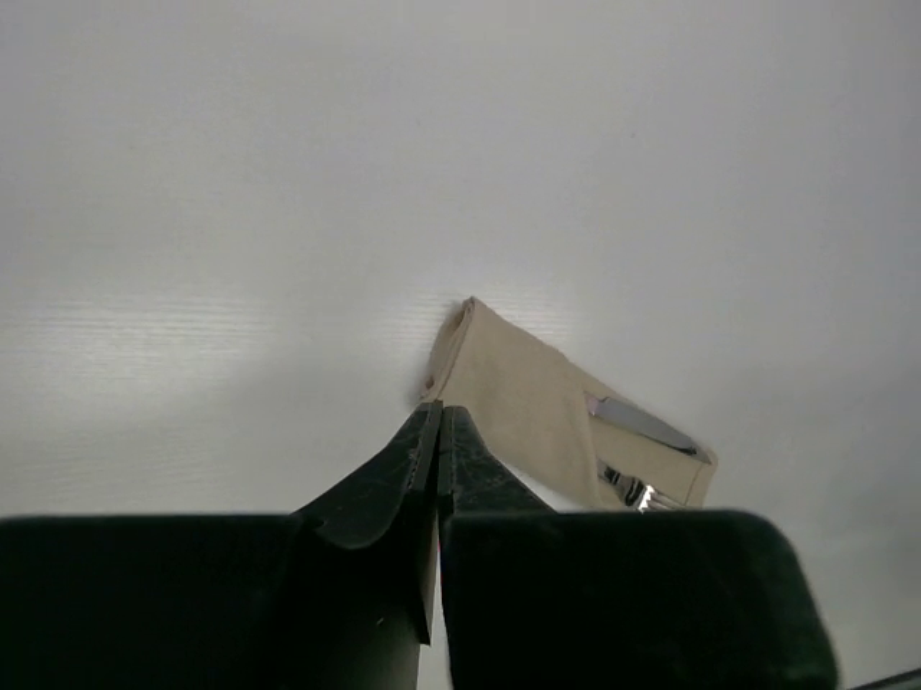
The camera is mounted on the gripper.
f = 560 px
The remaining forward travel before the fingers are even with the fork is ten centimetres.
Laterally, the fork lies away from the gripper tips by fourteen centimetres right.
The approach-axis offset between the TCP and the soft beige woven napkin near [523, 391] is fourteen centimetres.
For alignment with the soft beige woven napkin, the direction of travel is right.
